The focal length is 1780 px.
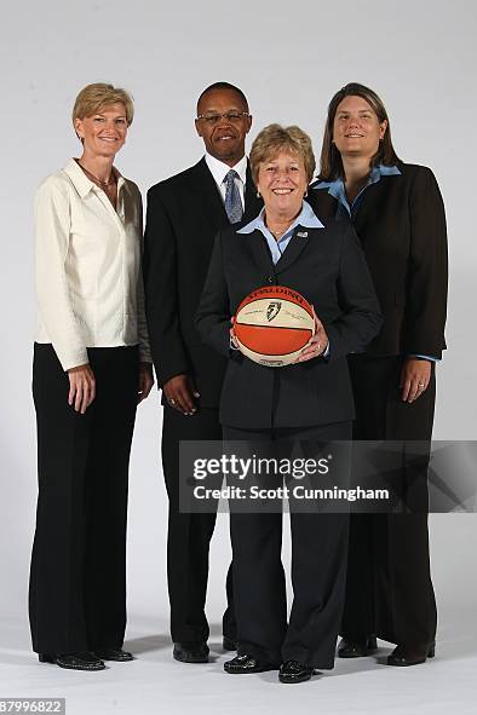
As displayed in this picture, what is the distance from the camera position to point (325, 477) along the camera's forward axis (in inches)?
187

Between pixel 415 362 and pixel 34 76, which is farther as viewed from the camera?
pixel 34 76

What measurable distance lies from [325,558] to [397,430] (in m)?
0.49

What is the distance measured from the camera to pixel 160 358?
5.03 metres

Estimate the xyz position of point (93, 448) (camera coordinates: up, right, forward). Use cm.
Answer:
(-26, -41, 505)

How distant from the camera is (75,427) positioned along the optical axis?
4.96 meters

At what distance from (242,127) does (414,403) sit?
3.05ft

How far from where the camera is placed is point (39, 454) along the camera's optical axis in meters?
5.05

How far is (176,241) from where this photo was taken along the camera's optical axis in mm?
5065

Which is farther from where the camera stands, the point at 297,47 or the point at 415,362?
the point at 297,47

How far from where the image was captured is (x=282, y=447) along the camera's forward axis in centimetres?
475

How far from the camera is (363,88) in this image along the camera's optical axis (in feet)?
16.6

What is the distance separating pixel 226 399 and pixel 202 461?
35 cm

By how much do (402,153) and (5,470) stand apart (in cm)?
185

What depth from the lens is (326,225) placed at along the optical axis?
189 inches

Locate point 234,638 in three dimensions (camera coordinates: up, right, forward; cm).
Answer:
(-82, -1, 521)

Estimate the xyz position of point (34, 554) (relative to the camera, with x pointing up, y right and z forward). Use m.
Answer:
(-0.56, -0.58, 5.04)

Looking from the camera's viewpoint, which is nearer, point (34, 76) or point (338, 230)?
point (338, 230)

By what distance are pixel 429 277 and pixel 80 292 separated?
0.98 metres

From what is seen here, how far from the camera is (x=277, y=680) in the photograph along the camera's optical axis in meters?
4.76

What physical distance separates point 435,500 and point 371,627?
1156 millimetres
